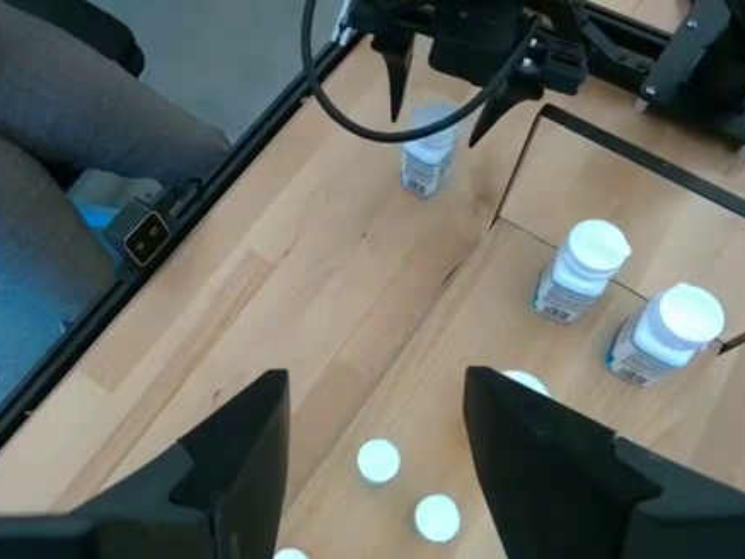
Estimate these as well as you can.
Q1. To bring the white bottle at (595, 249) into the middle of the view after focusing on the white cap at (379, 457), should I tell the operator to pan left or right? Format: JSON
A1. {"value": "right"}

Q2. From the camera's view, does putting your hand on the left side of the white cap at (379, 457) and pushing move the white cap at (379, 457) toward the white bottle at (595, 249)? Format: JSON
A2. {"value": "yes"}

